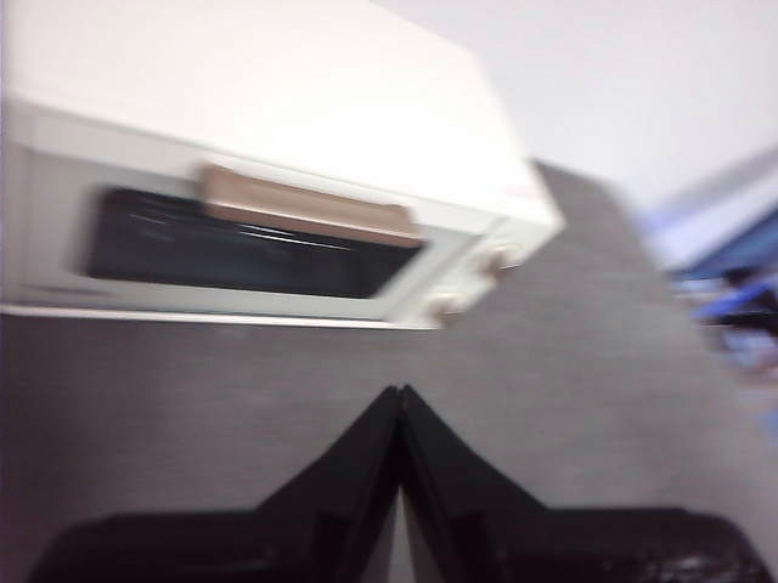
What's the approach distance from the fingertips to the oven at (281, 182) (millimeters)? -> 189mm
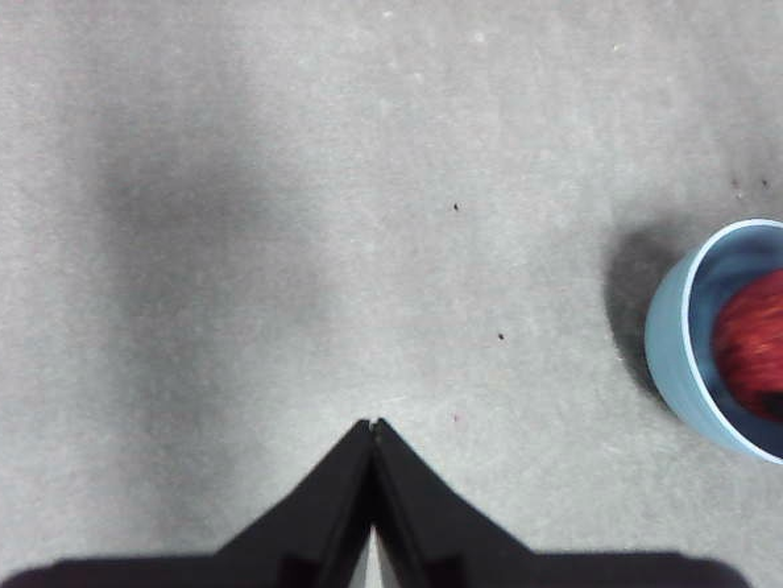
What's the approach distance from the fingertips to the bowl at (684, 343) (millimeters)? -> 143mm
